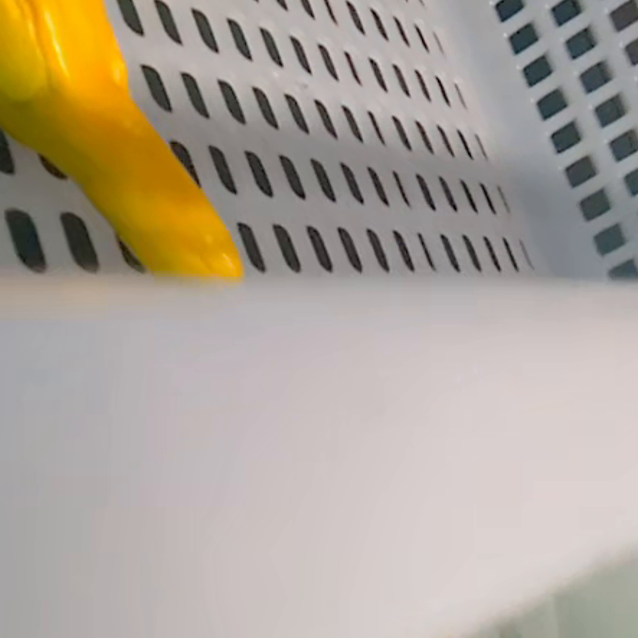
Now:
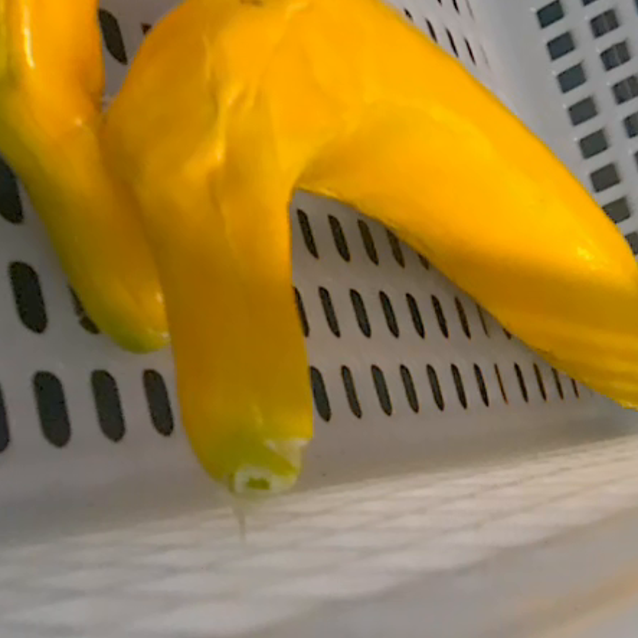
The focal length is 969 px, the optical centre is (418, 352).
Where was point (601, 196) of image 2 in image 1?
[549, 124]
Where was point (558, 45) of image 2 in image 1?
out of view
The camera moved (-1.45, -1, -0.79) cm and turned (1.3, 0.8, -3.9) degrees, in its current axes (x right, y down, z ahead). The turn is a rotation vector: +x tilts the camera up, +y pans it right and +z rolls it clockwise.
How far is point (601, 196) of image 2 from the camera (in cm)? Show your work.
Match in image 1: (549, 124)
Lens distortion: small, but non-square pixels can throw off triangulation
Depth by eye: about 27.2 cm
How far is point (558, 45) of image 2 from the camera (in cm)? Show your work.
Match in image 1: out of view, so can't triangulate
Depth by eye: about 28.1 cm
